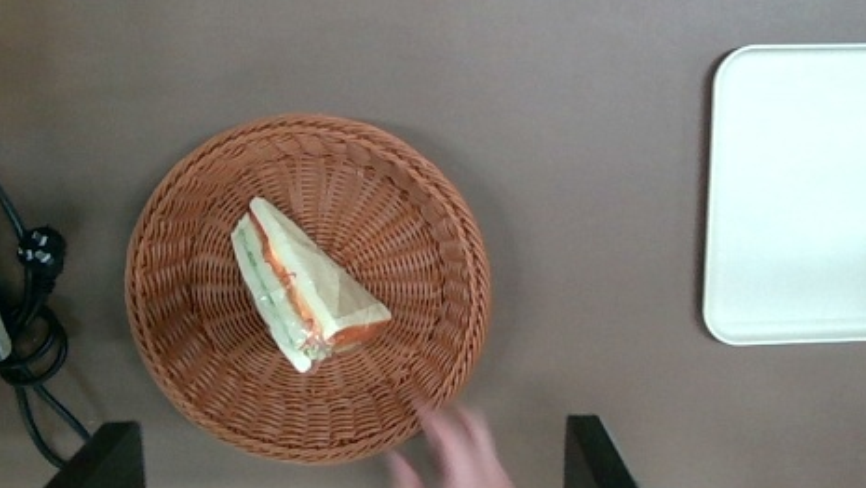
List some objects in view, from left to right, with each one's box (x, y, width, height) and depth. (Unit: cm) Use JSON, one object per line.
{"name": "brown wicker basket", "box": [125, 115, 365, 349], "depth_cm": 61.3}
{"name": "wrapped sandwich", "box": [231, 197, 160, 176], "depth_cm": 52.0}

